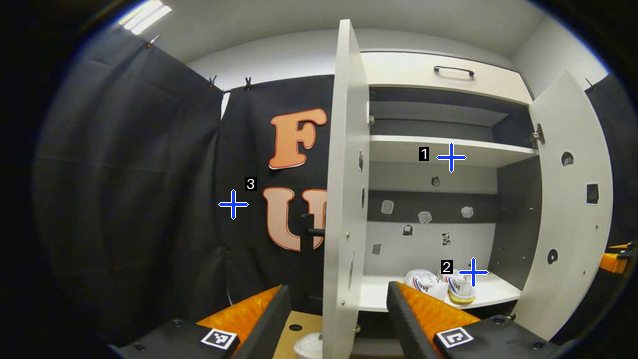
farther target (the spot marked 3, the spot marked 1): spot marked 3
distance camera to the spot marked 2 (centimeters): 52.4
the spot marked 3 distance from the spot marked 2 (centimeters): 110.8
